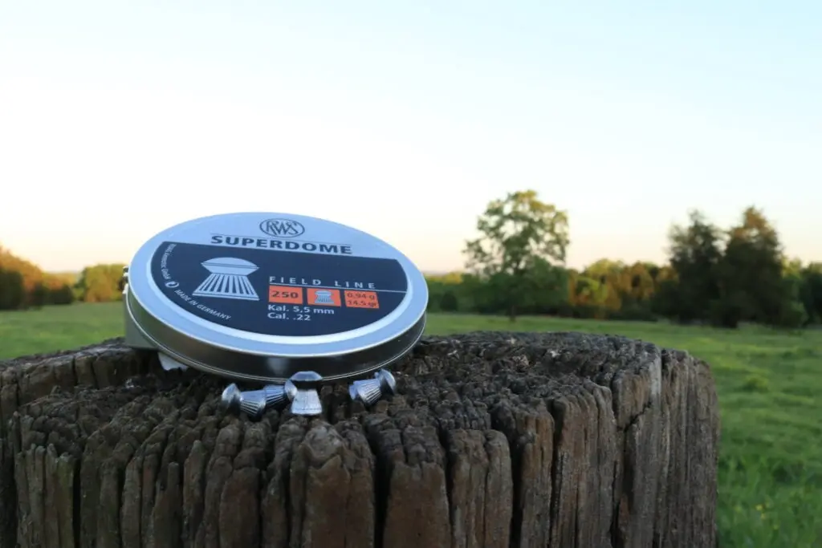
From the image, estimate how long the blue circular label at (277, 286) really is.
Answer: I make the blue circular label at (277, 286) about 52 mm.
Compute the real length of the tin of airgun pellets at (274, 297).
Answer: 62 mm end to end.
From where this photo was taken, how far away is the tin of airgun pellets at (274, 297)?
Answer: I'd say 213 mm.
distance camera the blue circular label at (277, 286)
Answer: Looks like 216 mm.
